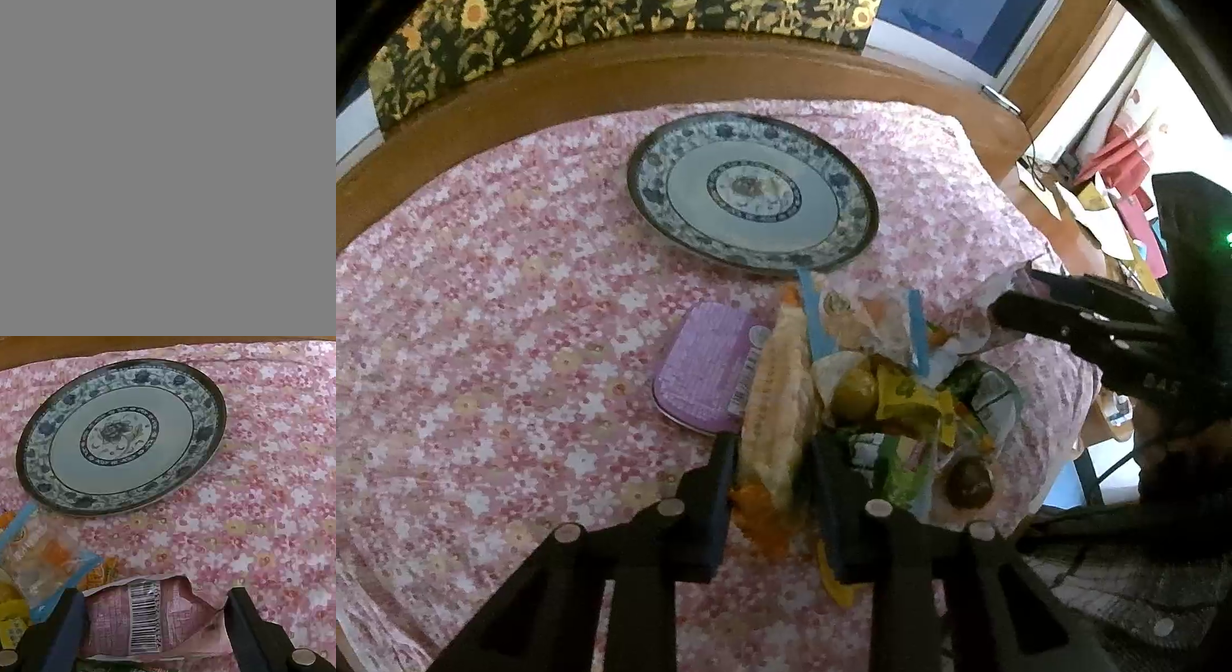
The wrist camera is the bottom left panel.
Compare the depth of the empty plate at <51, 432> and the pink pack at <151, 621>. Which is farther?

the empty plate

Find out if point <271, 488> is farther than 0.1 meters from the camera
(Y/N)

Y

